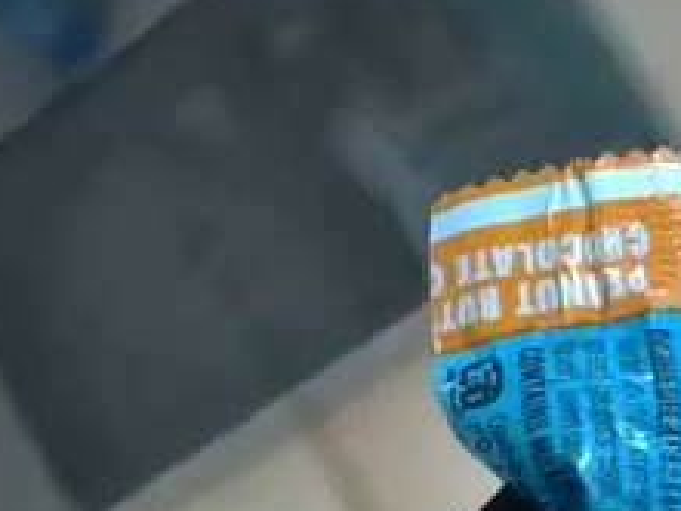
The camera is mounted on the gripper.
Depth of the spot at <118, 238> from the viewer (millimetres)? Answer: 310mm
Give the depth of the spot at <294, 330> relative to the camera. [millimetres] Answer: 287mm
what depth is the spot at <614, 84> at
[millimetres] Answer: 257mm
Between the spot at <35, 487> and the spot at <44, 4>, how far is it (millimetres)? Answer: 139mm
